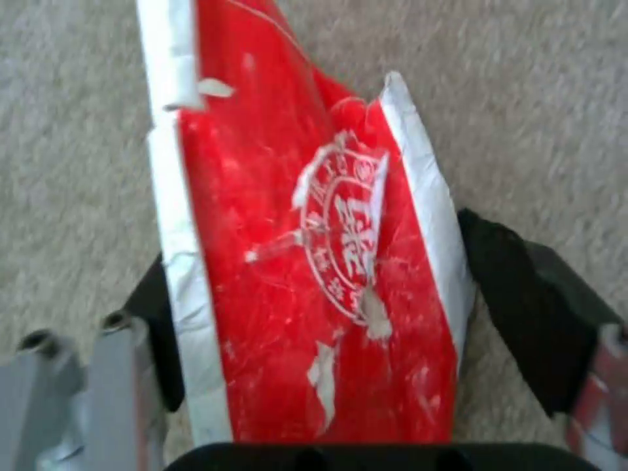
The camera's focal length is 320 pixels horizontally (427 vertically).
Depth estimate for the spot at pixel (38, 301), please. (Unit: millimeters) Around 133 mm
Depth estimate for the spot at pixel (140, 114), please. (Unit: millimeters) Around 136 mm
Depth estimate for the spot at pixel (108, 282), please. (Unit: millimeters) Around 128 mm
Depth estimate for the spot at pixel (578, 394), please. (Unit: millimeters) Around 79 mm
Depth estimate for the spot at pixel (117, 49), please. (Unit: millimeters) Around 136 mm
